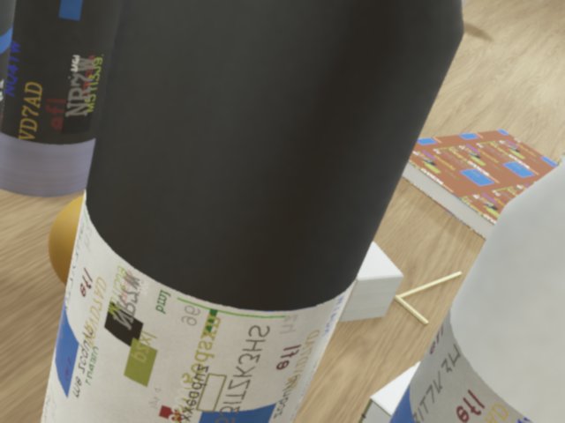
Judging from the image, how far is point (232, 183) from point (45, 44)? (in cm)
29.2 cm
Estimate how far from the lens the book at pixel (475, 174) is. (in cm)
68.5 cm
If you stretched a string from the book at pixel (475, 174) straight to the hex key at pixel (418, 290), how long would it be? (in cm)
21.2 cm
